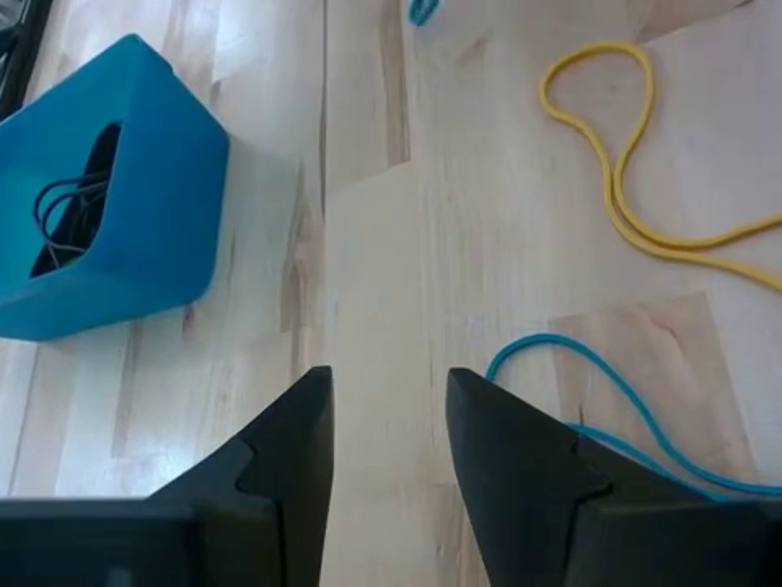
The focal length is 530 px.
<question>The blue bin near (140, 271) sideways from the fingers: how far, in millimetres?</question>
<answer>left by 100</answer>
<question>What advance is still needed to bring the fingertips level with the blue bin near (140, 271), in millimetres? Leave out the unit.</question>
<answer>125</answer>
